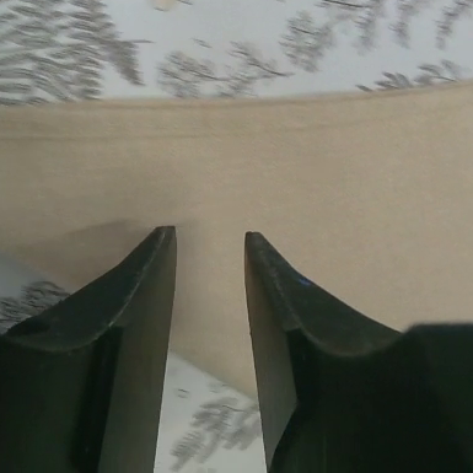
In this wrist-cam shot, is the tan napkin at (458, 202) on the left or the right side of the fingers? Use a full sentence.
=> For alignment with the tan napkin at (458, 202), the direction of travel is right.
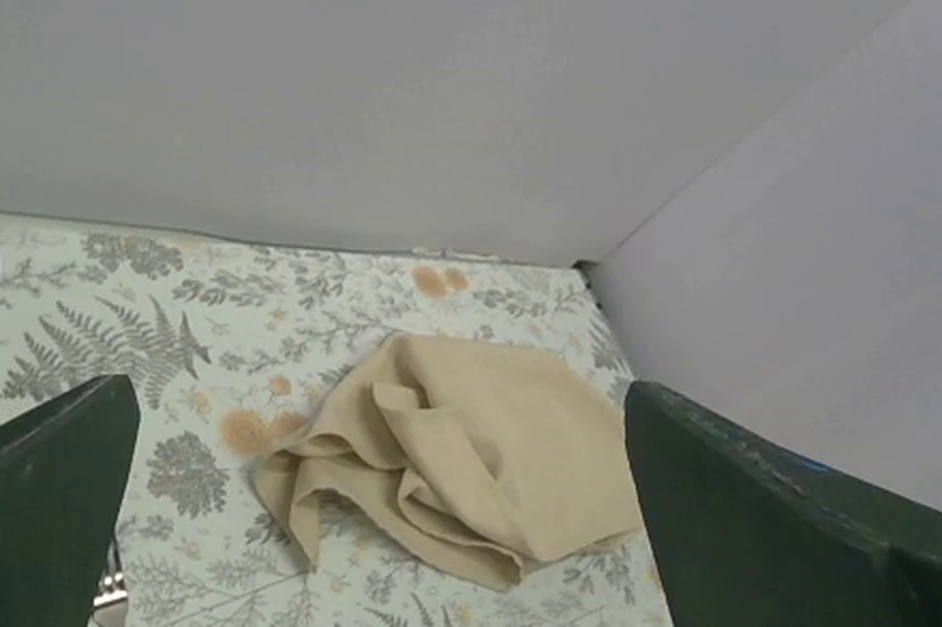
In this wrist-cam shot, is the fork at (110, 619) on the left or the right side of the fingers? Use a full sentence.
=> For alignment with the fork at (110, 619), the direction of travel is left.
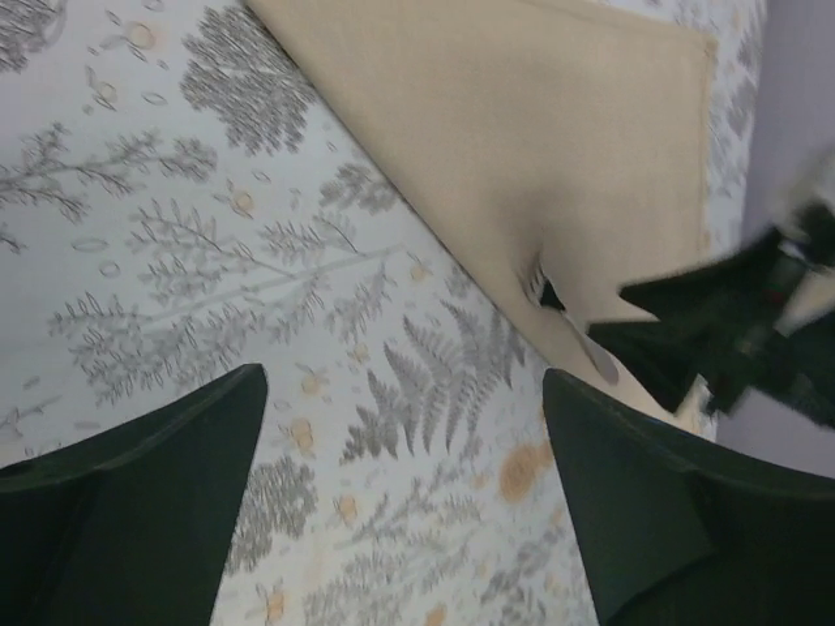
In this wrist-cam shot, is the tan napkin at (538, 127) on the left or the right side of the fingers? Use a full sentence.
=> For alignment with the tan napkin at (538, 127), the direction of travel is right.
